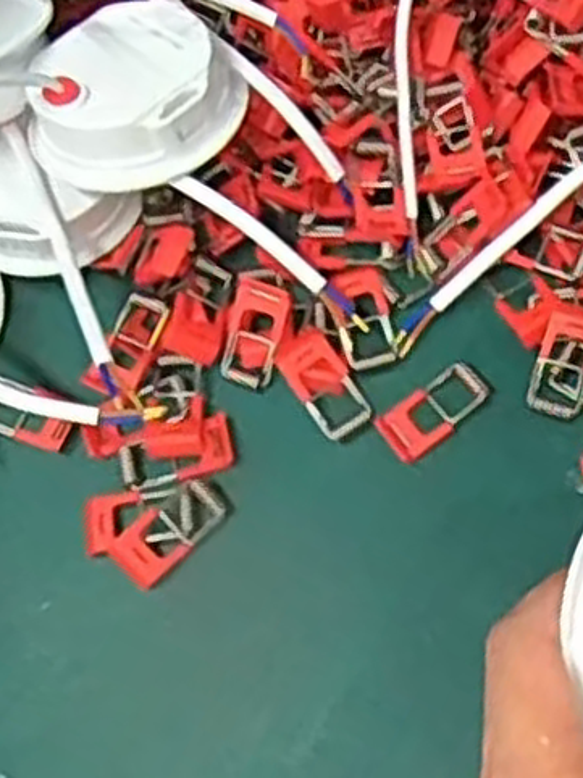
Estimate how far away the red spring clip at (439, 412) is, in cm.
35.5
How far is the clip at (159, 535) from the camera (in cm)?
34.6
